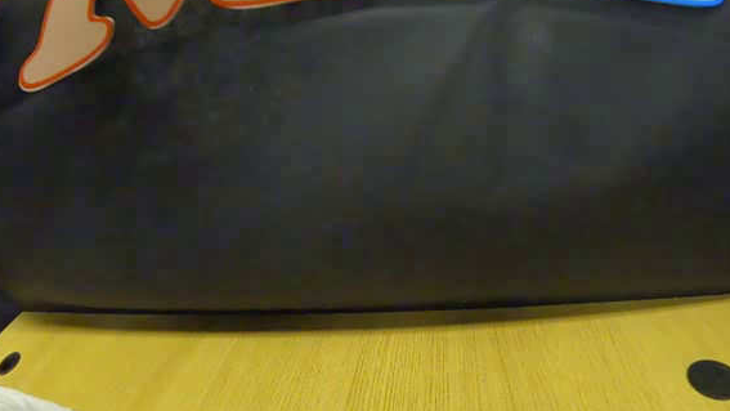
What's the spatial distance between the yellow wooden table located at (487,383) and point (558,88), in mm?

266 millimetres

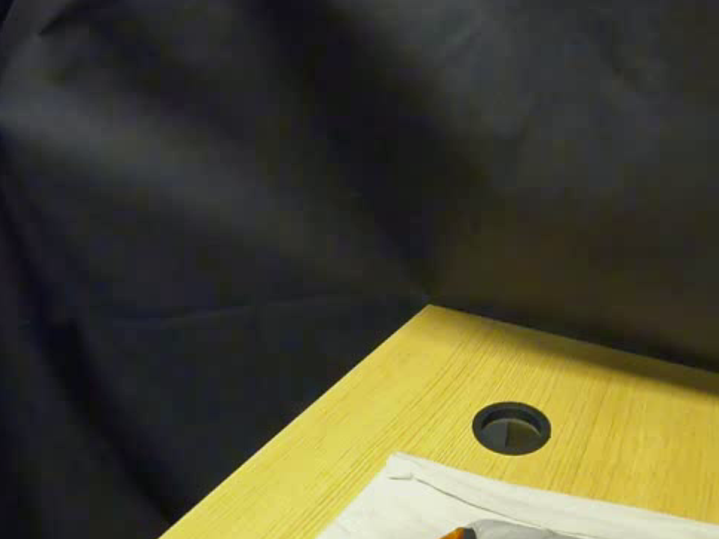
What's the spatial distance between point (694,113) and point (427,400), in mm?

259 millimetres

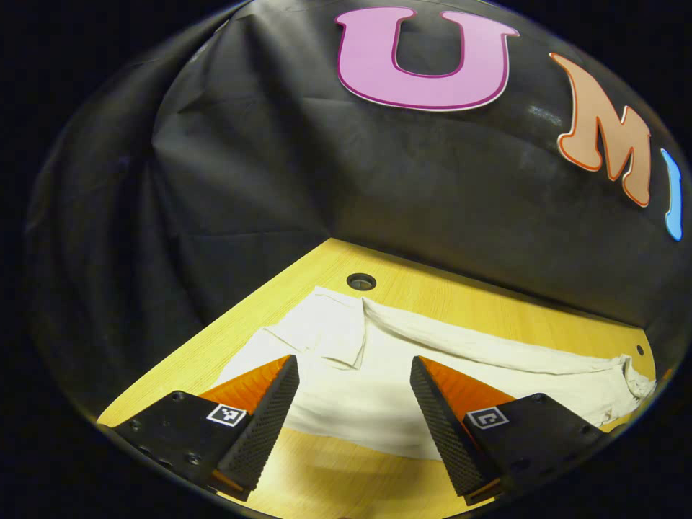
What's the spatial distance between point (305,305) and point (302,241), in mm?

208 millimetres

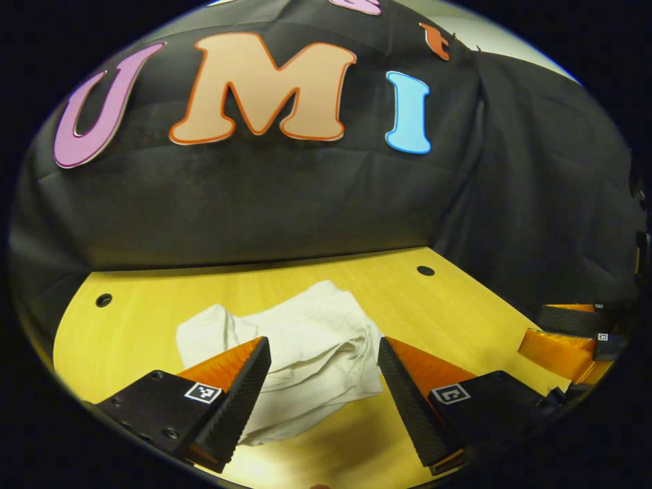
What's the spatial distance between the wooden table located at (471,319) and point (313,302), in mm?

344 millimetres

